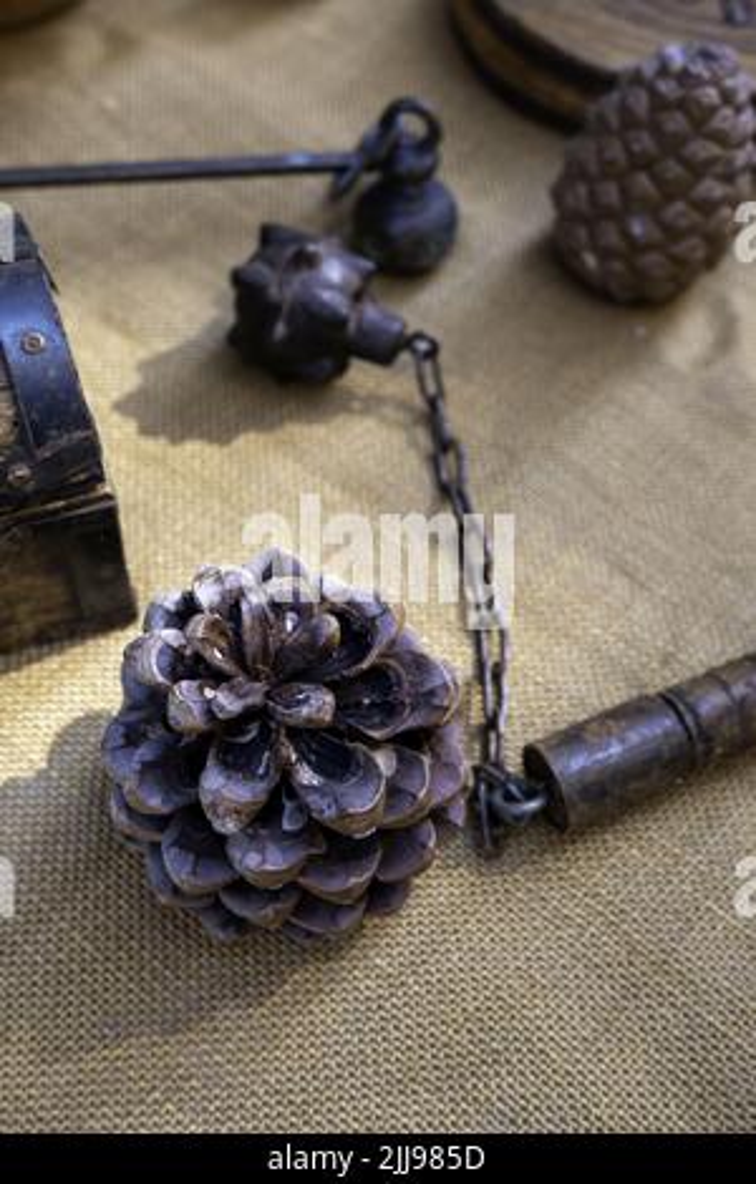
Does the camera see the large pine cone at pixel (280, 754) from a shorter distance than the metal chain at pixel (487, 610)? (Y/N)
Y.

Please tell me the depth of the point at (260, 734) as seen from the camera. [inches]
It's about 21 inches away.

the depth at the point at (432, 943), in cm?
The point at (432, 943) sits about 59 centimeters away.

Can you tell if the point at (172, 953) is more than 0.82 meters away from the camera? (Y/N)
N.

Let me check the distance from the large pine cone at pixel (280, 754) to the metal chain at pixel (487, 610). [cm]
About 14 centimeters, straight-line.

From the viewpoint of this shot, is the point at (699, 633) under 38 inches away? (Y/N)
Y.

